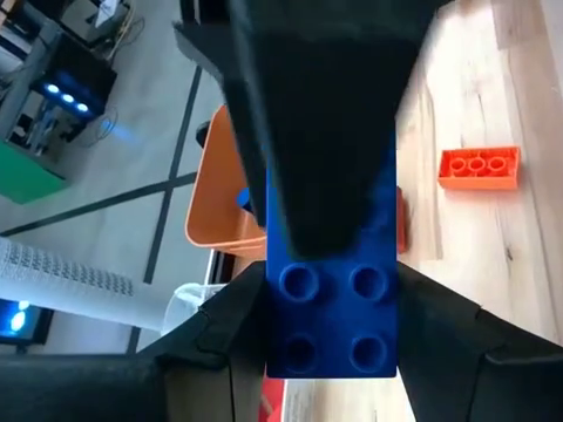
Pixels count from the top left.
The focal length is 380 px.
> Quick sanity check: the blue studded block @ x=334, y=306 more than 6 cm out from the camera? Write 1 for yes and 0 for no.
1
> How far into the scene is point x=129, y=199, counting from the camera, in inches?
93.7 in
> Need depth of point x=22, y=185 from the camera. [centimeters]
319.0 cm
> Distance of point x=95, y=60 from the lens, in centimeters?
358.4 cm
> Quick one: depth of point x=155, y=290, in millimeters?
1525 mm
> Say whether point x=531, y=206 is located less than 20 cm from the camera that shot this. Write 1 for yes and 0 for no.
0
